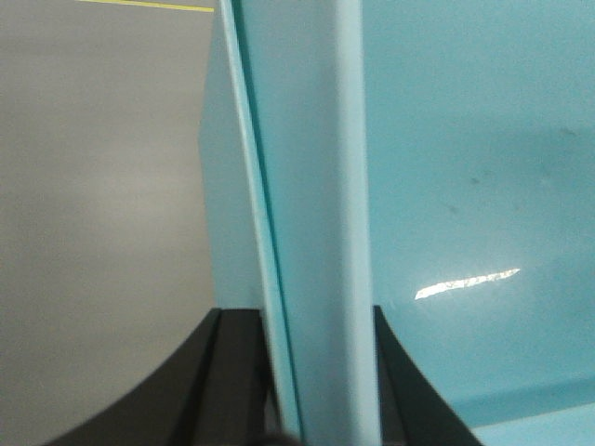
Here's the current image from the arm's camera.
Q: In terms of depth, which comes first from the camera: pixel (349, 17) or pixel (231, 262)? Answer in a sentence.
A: Pixel (349, 17) is closer.
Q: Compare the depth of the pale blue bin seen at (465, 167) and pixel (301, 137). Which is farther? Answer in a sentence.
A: The pale blue bin seen at (465, 167) is the more distant one.
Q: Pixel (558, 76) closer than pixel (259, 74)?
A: No.
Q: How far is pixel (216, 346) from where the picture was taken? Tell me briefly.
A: 92mm from the camera.
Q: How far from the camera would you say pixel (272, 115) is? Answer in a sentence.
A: It's roughly 105mm from the lens.
